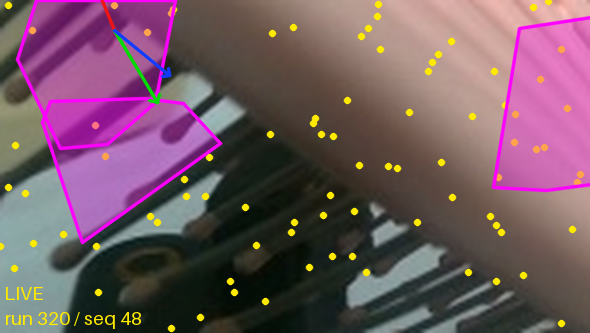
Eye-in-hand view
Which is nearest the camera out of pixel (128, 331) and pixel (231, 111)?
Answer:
pixel (128, 331)
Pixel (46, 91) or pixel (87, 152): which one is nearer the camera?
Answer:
pixel (46, 91)
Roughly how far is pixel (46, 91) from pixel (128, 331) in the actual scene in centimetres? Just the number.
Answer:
14.7
